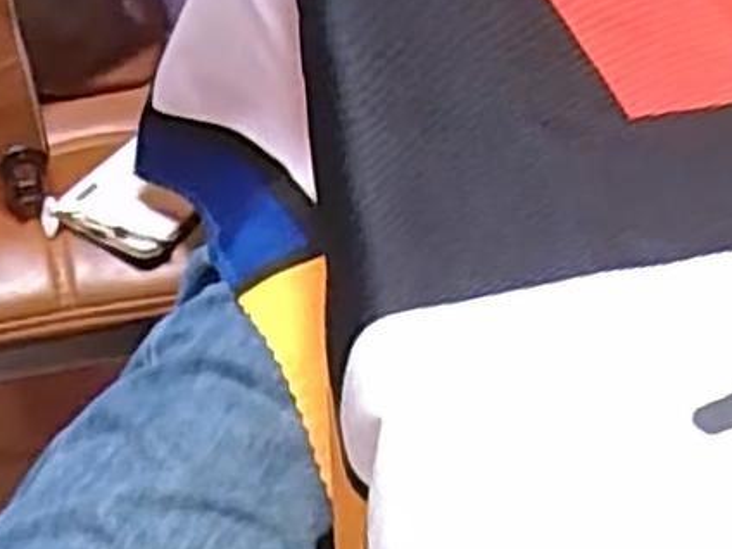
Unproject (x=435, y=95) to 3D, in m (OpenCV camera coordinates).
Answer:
(0.025, -0.064, 0.449)

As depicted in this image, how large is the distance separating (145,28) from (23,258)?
210 mm

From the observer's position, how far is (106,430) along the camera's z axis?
1.821 feet

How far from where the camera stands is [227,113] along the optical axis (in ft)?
2.266

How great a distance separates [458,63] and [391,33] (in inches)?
1.14

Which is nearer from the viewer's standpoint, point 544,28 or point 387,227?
point 387,227

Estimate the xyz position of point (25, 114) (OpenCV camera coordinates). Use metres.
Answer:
(-0.210, -0.098, 0.756)

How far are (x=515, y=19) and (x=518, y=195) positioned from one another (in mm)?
96

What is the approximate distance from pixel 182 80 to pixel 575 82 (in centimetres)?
29.2

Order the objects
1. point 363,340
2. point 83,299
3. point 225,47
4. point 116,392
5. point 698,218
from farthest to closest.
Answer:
point 83,299, point 225,47, point 116,392, point 698,218, point 363,340

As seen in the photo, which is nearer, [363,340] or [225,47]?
[363,340]

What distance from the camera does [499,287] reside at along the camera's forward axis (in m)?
0.399

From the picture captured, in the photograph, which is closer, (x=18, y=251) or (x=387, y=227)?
(x=387, y=227)

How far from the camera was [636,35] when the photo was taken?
48.6cm

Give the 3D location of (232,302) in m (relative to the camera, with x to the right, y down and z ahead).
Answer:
(-0.064, 0.013, 0.590)

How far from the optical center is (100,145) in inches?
33.60

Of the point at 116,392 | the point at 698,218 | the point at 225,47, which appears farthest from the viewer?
the point at 225,47

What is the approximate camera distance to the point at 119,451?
1.768ft

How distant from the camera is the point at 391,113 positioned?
17.41 inches

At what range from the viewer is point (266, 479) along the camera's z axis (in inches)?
21.41

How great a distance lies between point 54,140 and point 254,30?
0.275 meters

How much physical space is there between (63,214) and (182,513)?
1.062 ft

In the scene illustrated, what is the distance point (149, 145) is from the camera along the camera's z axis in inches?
29.35
